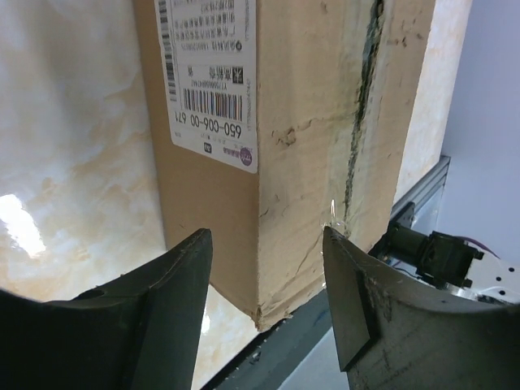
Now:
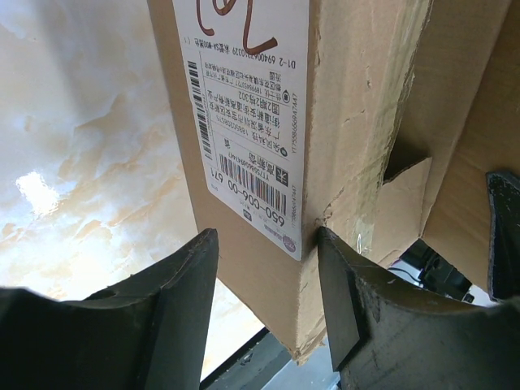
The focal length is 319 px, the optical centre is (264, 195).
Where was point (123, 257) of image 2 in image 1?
[135, 225]
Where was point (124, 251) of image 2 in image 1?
[137, 219]
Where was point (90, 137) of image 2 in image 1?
[110, 109]
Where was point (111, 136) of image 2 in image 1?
[126, 109]
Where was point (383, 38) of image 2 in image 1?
out of view
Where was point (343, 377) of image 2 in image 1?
on the gripper
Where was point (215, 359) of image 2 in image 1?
[224, 353]
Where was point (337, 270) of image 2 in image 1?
on the gripper
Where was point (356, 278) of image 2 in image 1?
on the gripper
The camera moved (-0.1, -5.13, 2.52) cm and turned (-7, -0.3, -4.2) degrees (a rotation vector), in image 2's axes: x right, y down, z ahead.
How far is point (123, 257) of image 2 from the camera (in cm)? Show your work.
Same point in image 1: (135, 225)
Lens distortion: small
With the camera's turn undone = (135, 225) rotated by (7, 0.3, 4.2) degrees = (137, 177)
Parallax in y = 177 - 257 = -80 px
Pixels from centre = 177 - 195 = -18 px
Depth = (focal length * move down - pixels from centre * move ahead) / parallax = (319 * (-5.13) - (-18) * 2.52) / (-80) = (-1636.47 - (-45.36)) / (-80) = -1591.11 / (-80) = 19.9 cm
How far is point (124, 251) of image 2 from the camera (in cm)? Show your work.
Same point in image 1: (137, 219)
Lens distortion: small
With the camera's turn undone = (137, 219) rotated by (7, 0.3, 4.2) degrees = (139, 171)
Parallax in y = 171 - 251 = -80 px
Pixels from centre = 171 - 195 = -24 px
Depth = (focal length * move down - pixels from centre * move ahead) / parallax = (319 * (-5.13) - (-24) * 2.52) / (-80) = (-1636.47 - (-60.48)) / (-80) = -1575.99 / (-80) = 19.7 cm
